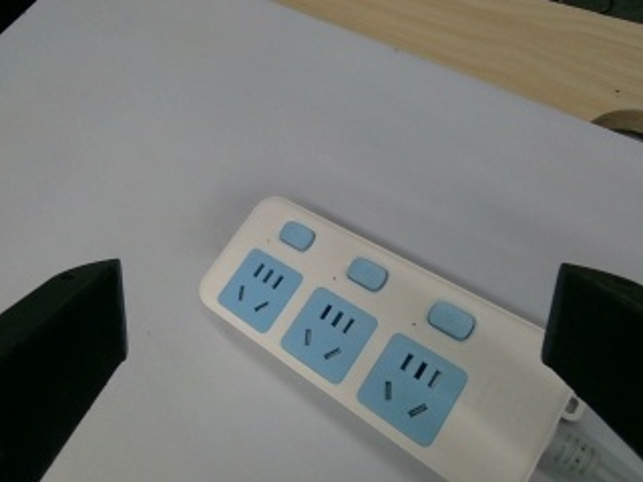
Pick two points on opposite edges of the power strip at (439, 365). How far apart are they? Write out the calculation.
Physical size ≈ 16.2 cm
Endpoints: (244, 225), (548, 443)
Apparent size = √((548 − 244)² + (443 − 225)²) = 374 px
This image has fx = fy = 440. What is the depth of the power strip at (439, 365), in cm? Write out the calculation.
Depth = focal length × physical size ÷ apparent size = 440 × 16.2 ÷ 374 = 19.1 cm
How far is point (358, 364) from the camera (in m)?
0.19
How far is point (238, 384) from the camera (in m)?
0.23
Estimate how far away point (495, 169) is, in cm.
23.7
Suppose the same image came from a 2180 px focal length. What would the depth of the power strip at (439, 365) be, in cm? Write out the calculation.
Depth = focal length × physical size ÷ apparent size = 2180 × 16.2 ÷ 374 = 94.4 cm
